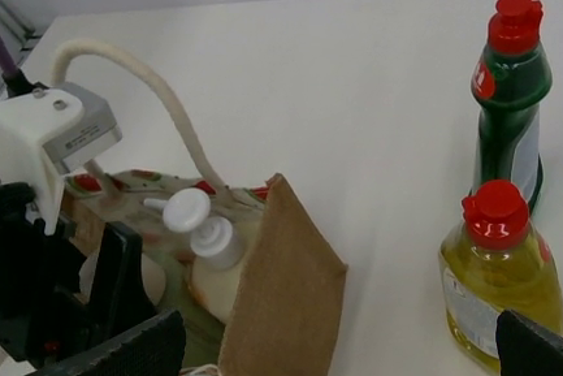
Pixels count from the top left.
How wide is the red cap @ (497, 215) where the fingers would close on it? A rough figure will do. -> 29 mm.
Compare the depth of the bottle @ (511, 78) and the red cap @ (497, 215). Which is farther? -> The bottle.
